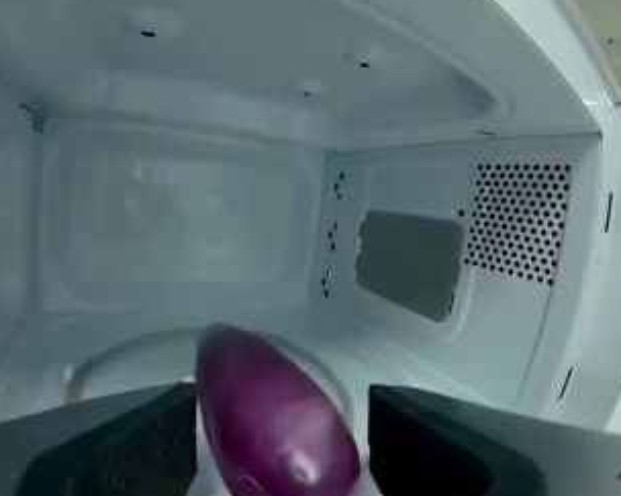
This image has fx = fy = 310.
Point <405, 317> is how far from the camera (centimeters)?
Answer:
about 23.9 centimeters
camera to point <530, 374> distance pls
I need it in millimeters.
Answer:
about 151 millimeters
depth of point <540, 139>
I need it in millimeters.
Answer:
about 149 millimeters
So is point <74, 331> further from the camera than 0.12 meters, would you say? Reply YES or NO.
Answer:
YES
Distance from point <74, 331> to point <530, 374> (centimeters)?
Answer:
about 32.2 centimeters
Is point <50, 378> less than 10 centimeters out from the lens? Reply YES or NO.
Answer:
NO
